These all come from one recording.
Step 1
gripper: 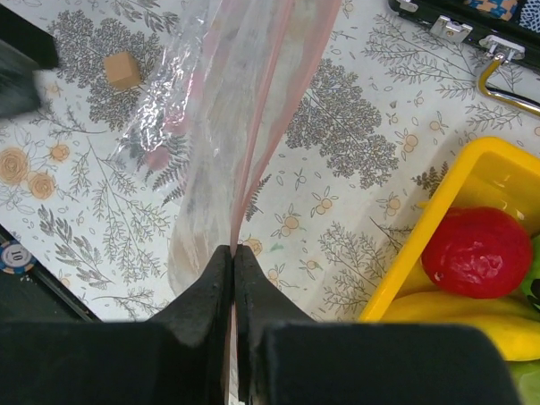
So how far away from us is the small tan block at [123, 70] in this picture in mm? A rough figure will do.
Estimated at 355 mm.

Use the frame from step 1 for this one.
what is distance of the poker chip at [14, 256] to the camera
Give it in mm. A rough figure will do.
Somewhere near 378 mm.

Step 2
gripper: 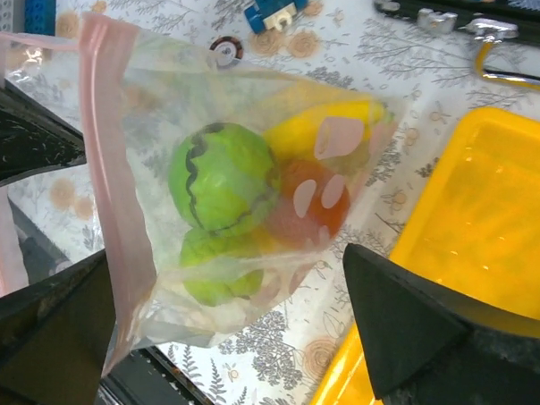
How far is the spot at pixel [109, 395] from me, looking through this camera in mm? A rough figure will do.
About 410 mm from the camera.

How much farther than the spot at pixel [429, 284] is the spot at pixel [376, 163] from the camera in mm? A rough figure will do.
259 mm, approximately.

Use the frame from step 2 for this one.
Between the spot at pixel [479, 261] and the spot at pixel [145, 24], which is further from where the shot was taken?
The spot at pixel [145, 24] sits farther back.

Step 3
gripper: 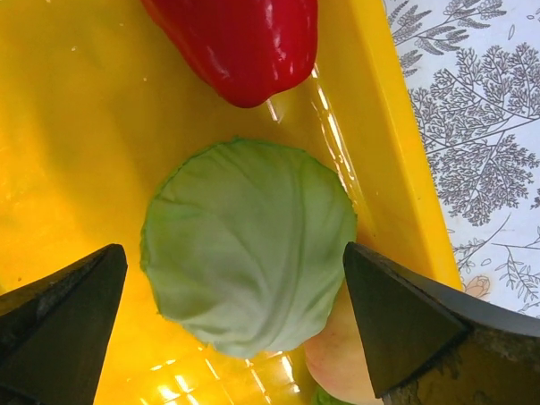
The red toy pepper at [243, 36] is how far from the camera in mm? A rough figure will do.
It's 142 mm away.

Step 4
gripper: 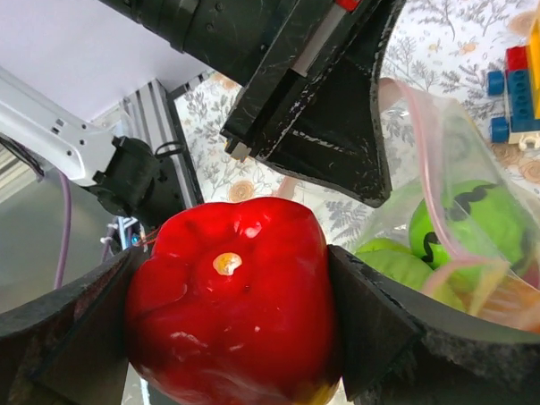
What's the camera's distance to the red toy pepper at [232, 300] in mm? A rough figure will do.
Its depth is about 106 mm.

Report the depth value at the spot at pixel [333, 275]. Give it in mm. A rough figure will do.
134 mm, roughly.

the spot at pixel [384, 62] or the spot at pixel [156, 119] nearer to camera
It's the spot at pixel [384, 62].

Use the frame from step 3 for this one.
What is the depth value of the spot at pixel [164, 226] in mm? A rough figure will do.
Its depth is about 150 mm.

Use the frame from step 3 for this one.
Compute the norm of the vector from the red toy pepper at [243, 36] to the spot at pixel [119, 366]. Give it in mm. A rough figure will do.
The distance is about 218 mm.

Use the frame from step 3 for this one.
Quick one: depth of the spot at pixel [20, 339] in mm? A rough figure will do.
I'd say 75 mm.

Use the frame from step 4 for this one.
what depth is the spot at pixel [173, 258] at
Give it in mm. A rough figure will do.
It's 120 mm away.

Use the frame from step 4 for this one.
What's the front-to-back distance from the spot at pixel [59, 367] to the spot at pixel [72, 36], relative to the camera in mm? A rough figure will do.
Estimated 547 mm.

